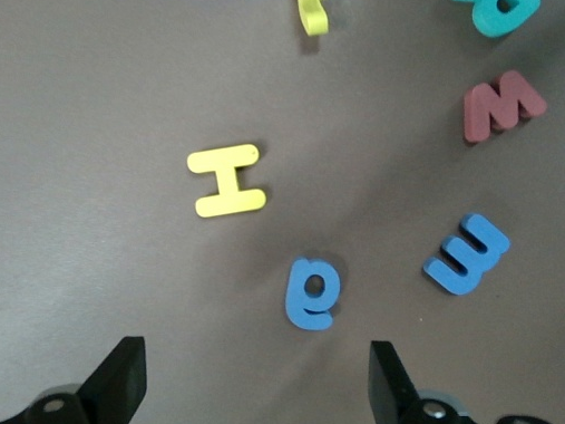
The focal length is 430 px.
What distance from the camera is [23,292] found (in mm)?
206

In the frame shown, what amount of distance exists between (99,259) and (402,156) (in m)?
0.15

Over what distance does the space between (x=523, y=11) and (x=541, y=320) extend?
146 millimetres

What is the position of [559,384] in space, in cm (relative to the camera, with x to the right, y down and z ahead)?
(14.0, 8.7, 21.8)

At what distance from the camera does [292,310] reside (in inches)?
7.99

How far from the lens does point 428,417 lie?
0.11m

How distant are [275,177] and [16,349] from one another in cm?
15.1

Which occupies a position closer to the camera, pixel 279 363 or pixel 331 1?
pixel 331 1

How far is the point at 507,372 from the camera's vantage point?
216 millimetres

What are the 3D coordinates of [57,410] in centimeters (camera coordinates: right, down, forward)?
(-5.5, 4.9, 10.7)

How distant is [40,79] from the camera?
0.19m

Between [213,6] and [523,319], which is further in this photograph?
[523,319]

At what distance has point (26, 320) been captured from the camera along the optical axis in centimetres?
20.8

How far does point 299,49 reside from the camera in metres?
0.19

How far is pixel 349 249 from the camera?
0.21m

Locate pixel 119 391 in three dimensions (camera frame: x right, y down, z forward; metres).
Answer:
(-0.050, 0.054, 0.132)

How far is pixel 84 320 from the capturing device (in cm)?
20.9

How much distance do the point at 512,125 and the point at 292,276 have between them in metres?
0.12

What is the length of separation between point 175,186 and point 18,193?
2.89 inches

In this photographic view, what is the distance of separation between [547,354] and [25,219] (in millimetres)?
263
